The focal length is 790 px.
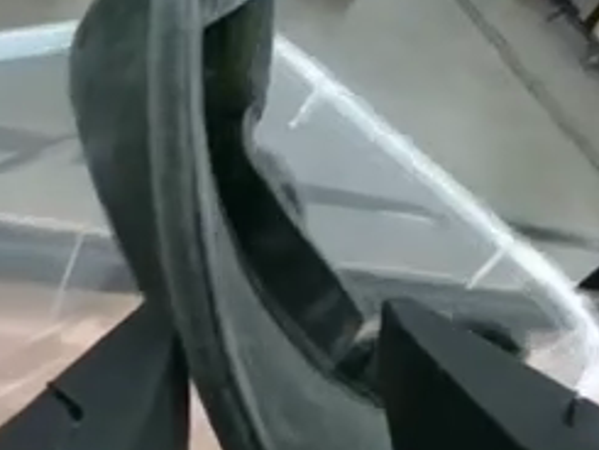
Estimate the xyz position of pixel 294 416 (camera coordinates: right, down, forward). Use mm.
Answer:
(-1, 24, 100)

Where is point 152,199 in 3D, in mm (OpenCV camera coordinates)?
(-17, -3, 89)

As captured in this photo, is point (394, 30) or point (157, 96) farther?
point (394, 30)

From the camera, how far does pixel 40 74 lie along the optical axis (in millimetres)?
261

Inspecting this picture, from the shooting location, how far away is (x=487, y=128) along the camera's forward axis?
313.5cm

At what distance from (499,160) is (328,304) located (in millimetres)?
2971

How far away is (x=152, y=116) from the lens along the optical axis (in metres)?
0.087

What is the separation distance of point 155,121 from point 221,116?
17mm

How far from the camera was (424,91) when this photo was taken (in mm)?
3101

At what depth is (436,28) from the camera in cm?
367.2

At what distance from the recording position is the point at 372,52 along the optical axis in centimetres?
312.4

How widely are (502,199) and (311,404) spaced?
274.9cm

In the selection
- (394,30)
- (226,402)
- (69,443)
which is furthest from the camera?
(394,30)

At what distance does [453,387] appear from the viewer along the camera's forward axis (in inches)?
3.25

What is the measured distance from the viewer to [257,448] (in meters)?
0.090

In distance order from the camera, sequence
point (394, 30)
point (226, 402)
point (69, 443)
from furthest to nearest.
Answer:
1. point (394, 30)
2. point (226, 402)
3. point (69, 443)

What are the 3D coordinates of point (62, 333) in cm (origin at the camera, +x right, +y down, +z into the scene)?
(-10.6, 4.9, 34.8)

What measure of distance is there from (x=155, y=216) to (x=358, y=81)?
9.328ft

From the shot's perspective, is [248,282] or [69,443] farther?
[248,282]

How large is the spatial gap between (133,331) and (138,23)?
0.036 m

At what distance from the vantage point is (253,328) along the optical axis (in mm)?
97
